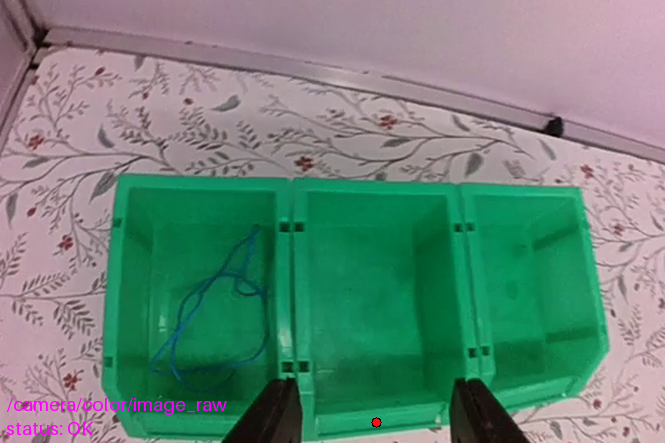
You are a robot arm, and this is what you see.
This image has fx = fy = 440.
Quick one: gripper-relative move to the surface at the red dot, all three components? Approximately 0.0 inches right, 7.6 inches down and 4.5 inches forward.
